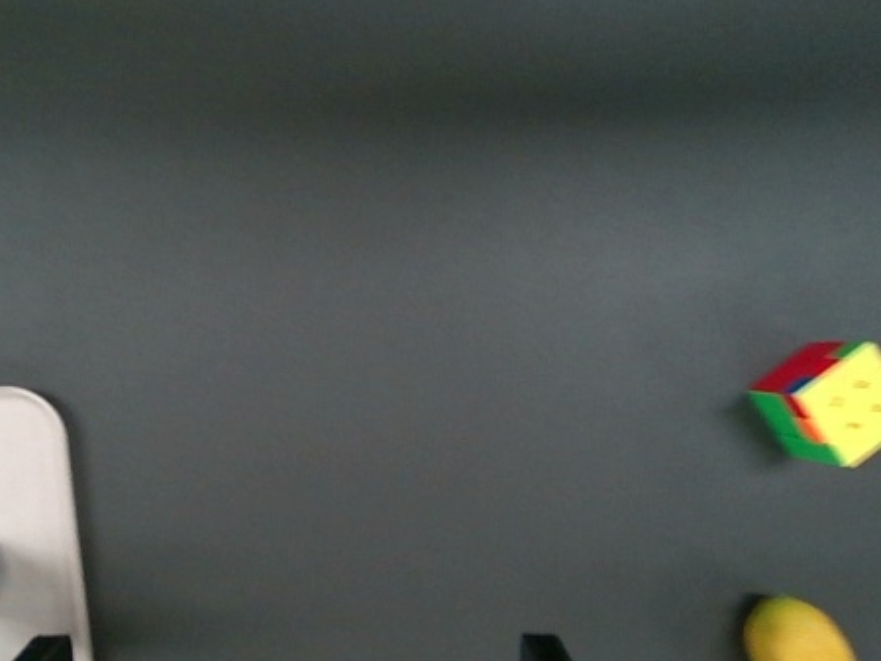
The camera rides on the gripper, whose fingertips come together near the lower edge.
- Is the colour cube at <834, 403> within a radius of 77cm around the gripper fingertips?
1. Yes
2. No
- 1
